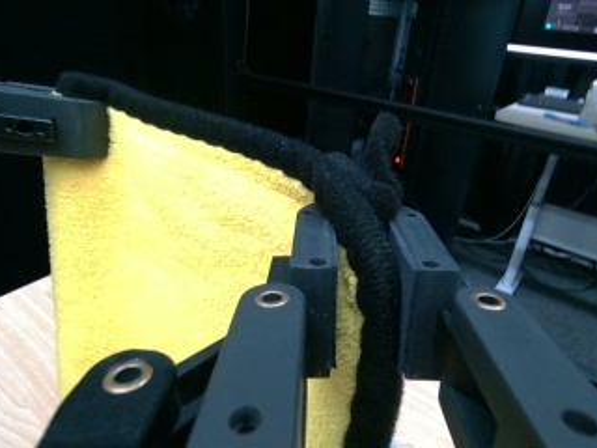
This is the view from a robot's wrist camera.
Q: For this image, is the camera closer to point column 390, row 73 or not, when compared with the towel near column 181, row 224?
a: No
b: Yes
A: a
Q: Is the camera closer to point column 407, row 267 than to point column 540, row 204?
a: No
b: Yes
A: b
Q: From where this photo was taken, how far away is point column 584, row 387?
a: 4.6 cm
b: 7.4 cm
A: a
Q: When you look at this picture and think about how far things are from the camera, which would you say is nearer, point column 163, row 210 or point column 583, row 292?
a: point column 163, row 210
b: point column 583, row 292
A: a
